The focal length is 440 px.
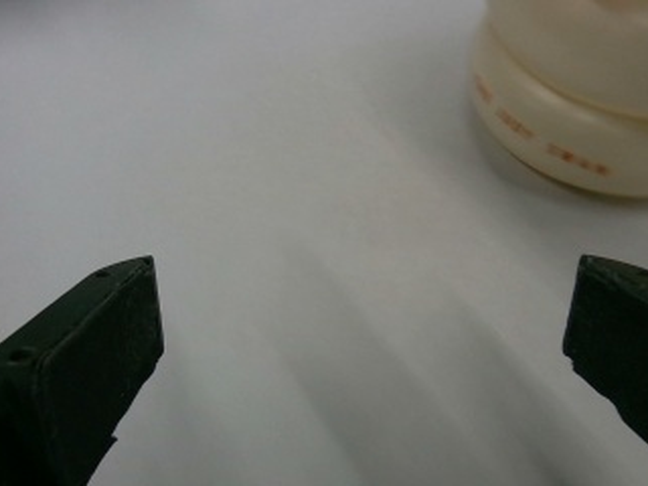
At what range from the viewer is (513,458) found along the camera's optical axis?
113 mm

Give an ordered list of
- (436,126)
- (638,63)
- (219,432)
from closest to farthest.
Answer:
(638,63)
(219,432)
(436,126)

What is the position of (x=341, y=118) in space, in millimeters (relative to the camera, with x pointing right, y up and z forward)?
(7, 50, 178)

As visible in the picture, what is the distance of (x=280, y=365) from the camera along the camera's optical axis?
0.432ft

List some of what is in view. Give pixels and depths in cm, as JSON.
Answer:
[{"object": "cup", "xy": [624, 104], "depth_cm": 11.3}]

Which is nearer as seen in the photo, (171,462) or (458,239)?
(171,462)

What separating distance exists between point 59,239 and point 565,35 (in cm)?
17.7

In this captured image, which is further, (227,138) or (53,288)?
(227,138)

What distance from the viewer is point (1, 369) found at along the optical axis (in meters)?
0.056

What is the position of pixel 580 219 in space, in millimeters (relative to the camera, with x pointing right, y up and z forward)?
(84, 8, 143)

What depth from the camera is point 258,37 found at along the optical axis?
0.211 metres

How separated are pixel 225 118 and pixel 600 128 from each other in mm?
137

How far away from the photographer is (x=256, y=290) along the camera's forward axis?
14.5 cm

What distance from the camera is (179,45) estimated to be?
8.50 inches

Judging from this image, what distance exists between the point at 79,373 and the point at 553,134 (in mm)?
133

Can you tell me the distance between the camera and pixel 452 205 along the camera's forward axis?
15.2 centimetres

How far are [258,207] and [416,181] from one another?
0.190 ft

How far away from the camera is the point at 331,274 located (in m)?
0.145
